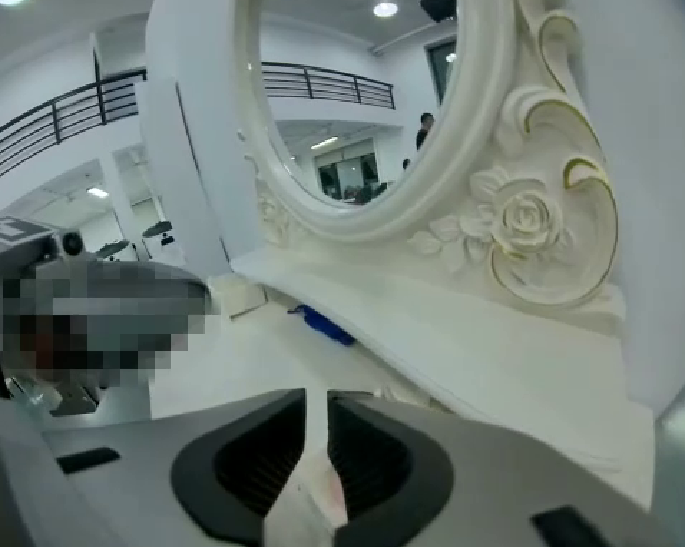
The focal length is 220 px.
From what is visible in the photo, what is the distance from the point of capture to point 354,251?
35.9 centimetres

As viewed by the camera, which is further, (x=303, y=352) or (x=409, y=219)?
(x=303, y=352)

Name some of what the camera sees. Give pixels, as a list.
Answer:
- railed balcony (45, 138)

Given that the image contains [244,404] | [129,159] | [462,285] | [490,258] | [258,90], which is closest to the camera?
[244,404]

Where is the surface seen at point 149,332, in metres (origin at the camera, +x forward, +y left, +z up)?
(0.090, 0.106, -0.032)

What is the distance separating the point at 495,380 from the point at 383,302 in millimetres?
150

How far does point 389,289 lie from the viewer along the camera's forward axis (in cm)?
29.6

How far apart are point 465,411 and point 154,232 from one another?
3.05 m

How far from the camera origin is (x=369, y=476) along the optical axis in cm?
6.7

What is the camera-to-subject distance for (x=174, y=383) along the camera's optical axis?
283 mm

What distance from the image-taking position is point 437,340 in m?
0.19

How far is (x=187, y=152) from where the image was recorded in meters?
0.98

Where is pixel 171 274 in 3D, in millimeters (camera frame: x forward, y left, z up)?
(117, 112, 1)

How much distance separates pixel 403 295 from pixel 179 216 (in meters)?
1.34

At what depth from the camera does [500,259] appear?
0.20m

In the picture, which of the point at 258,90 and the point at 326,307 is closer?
the point at 326,307

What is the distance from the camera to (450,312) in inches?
9.11

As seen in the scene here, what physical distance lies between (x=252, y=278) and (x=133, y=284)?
336 millimetres
